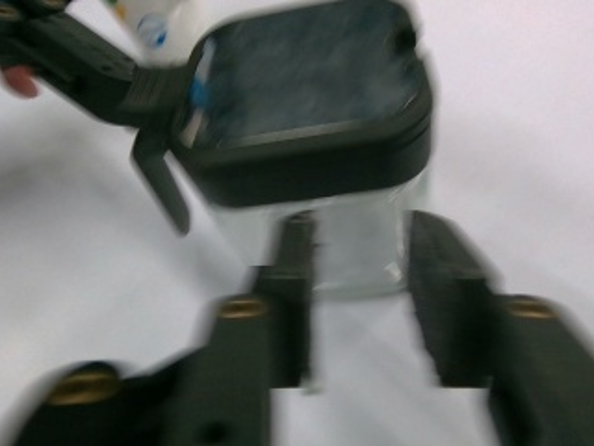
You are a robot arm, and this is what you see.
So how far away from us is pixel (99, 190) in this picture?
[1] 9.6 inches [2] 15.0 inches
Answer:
[1] 9.6 inches
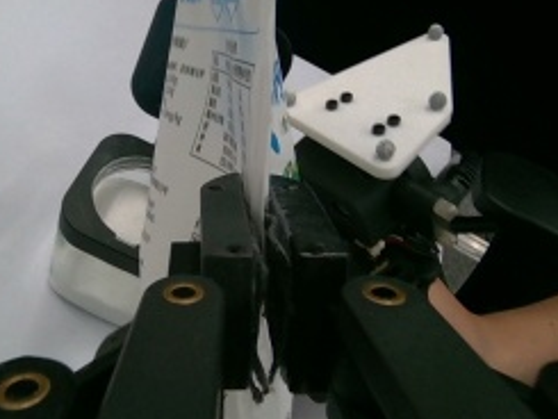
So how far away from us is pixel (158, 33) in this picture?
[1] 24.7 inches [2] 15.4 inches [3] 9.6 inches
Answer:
[3] 9.6 inches
